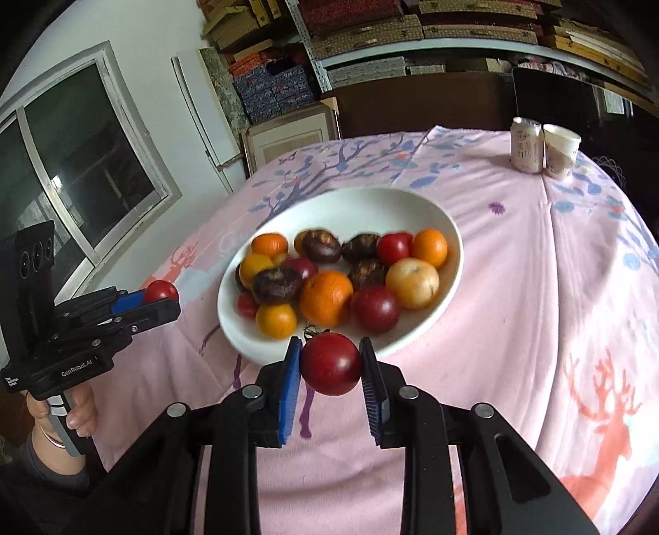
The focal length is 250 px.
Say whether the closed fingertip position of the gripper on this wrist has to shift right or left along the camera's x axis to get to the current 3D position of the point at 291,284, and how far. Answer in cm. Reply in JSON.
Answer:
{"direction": "left", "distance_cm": 3.3}

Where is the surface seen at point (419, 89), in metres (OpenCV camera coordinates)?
(0.395, -0.853, 0.845)

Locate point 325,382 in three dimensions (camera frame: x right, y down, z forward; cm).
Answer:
(-0.2, 4.5, 10.5)

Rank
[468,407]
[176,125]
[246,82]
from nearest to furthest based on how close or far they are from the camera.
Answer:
[468,407] → [176,125] → [246,82]

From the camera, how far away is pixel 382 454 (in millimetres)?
139

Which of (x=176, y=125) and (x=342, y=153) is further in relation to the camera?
(x=176, y=125)

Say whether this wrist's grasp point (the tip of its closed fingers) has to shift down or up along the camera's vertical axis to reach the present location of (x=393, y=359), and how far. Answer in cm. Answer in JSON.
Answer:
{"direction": "down", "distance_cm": 2.5}

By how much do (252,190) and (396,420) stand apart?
0.580 metres

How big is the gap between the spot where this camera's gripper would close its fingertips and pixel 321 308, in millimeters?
68

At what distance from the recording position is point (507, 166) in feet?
1.112

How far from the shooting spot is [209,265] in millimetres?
372

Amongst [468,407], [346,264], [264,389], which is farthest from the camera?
[346,264]

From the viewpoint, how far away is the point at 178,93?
0.939 metres

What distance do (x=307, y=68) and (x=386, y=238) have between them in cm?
137.4

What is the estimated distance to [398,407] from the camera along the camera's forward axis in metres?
0.072

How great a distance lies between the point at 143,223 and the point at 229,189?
59.2 cm

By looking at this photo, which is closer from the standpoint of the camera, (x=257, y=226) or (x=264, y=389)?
(x=264, y=389)

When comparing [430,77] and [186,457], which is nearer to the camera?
[186,457]

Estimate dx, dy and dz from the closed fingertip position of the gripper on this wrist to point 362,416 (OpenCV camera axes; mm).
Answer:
(21, 61, 35)

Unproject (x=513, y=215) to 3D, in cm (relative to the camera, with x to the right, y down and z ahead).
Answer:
(23.0, -8.3, 25.3)

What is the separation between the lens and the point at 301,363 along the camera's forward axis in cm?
11.1

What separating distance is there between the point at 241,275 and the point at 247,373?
95 millimetres

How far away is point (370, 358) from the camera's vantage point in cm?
10.1

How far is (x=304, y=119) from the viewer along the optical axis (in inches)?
44.55

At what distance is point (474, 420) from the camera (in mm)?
58

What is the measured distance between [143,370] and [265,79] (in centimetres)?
158.9

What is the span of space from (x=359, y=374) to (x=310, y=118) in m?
1.342
